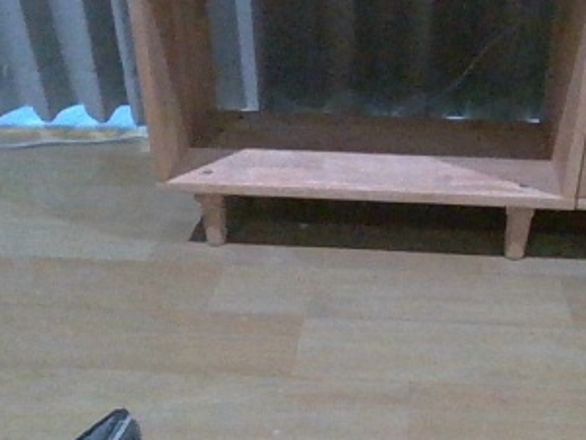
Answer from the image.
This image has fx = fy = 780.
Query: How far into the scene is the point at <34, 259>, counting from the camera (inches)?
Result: I'd estimate 46.7in.
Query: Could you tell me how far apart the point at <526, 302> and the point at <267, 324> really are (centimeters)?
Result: I'd say 35.2cm.
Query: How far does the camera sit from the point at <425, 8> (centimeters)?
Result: About 137.8cm from the camera.
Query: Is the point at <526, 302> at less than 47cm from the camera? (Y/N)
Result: N.
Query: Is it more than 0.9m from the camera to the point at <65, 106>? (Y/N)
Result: Y.
